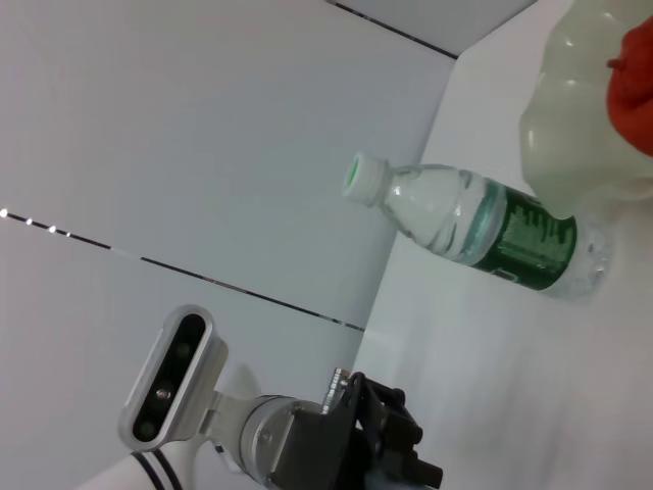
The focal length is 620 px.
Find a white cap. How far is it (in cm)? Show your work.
Position in the image: (368, 173)
Edges: (357, 202), (375, 157)
Size in the image = sqrt((375 - 357)^2 + (202 - 157)^2) = 48 px
True size: about 3.0 cm
Depth = focal length * true size / size in the image = 620 * 3.0 / 48 = 38.8 cm
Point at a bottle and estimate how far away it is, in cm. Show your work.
Position in the image: (474, 222)
Edges: (347, 172), (605, 271)
Size in the image = sqrt((605 - 347)^2 + (271 - 172)^2) = 276 px
True size: about 17.8 cm
Depth = focal length * true size / size in the image = 620 * 17.8 / 276 = 40.0 cm
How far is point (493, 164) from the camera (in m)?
0.625
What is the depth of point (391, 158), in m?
0.850
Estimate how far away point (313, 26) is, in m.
0.812
